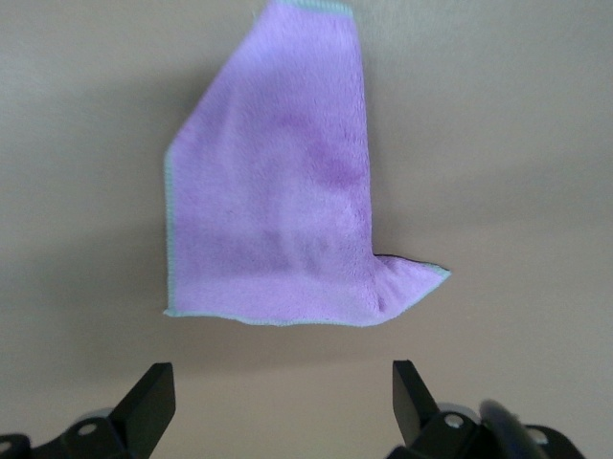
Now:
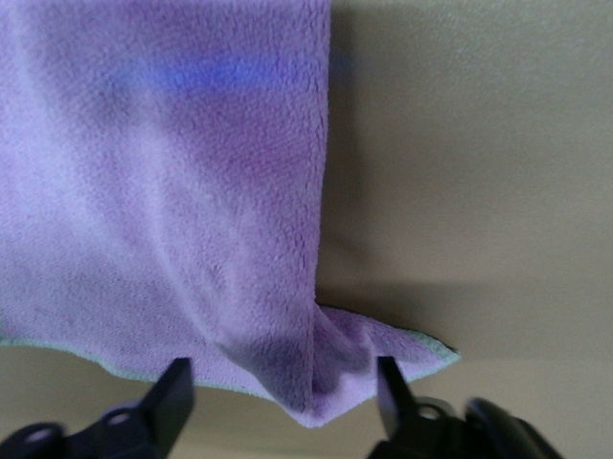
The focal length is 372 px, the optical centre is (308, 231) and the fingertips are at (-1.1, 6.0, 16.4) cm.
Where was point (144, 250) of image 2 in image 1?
[273, 237]
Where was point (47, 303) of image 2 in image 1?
[206, 284]
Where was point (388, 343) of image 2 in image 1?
[411, 270]
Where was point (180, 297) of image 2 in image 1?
[292, 263]
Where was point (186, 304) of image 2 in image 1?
[297, 265]
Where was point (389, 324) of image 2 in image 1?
[411, 260]
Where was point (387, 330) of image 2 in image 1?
[410, 262]
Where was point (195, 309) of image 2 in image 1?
[304, 266]
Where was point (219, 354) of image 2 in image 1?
[313, 298]
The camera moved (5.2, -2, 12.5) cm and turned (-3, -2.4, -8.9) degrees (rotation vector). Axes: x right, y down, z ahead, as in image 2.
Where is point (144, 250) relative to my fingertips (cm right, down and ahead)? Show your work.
In image 1: (273, 237)
Lens distortion: small
With the camera's turn undone = (273, 237) rotated by (3, 2.4, 8.9) degrees = (290, 213)
Parallax in x = 290 - 144 = 146 px
Pixels from centre = 290 - 308 = -18 px
Depth = (focal length × move right - pixels from centre × move ahead) / parallax = (372 × 5.2 - (-18) × 12.5) / 146 = (1934.4 - (-225)) / 146 = 2159.4 / 146 = 14.8 cm
Right of the camera = (x - centre x) × depth / focal length = (144 - 308) × 14.8 / 372 = -6.5 cm
Down from the camera = (y - centre y) × depth / focal length = (250 - 231) × 14.8 / 372 = 0.8 cm
Offset = (right, down, depth) - fingertips = (-6.5, 0.8, 14.8) - (-1.1, 6.0, 16.4) = (-5.4, -5.2, -1.6) cm
Between the fingers? no
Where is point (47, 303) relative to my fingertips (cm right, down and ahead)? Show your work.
In image 1: (206, 284)
Lens distortion: small
With the camera's turn undone = (206, 284) rotated by (3, 2.4, 8.9) degrees = (218, 249)
Parallax in x = 218 - 47 = 171 px
Pixels from centre = 218 - 308 = -90 px
Depth = (focal length × move right - pixels from centre × move ahead) / parallax = (372 × 5.2 - (-90) × 12.5) / 171 = (1934.4 - (-1125)) / 171 = 3059.4 / 171 = 17.9 cm
Right of the camera ≈ -12.8 cm
Down from the camera ≈ 3.5 cm
Offset = (right, down, depth) - fingertips = (-12.8, 3.5, 17.9) - (-1.1, 6.0, 16.4) = (-11.7, -2.5, 1.5) cm
Between the fingers? no
